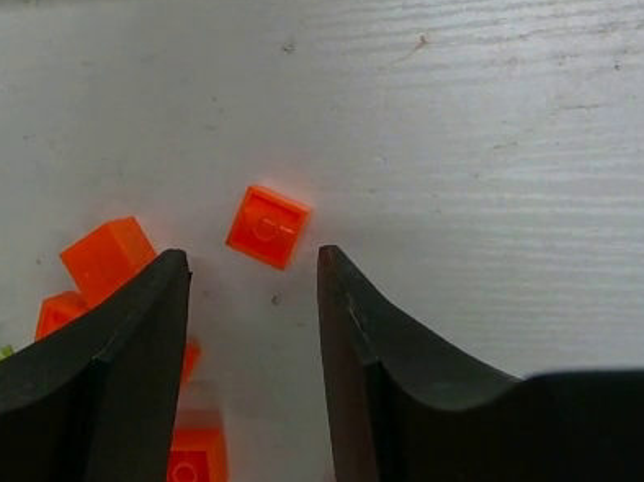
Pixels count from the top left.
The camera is 159 mm above the tabletop.
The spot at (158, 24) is 0 mm above the tabletop.
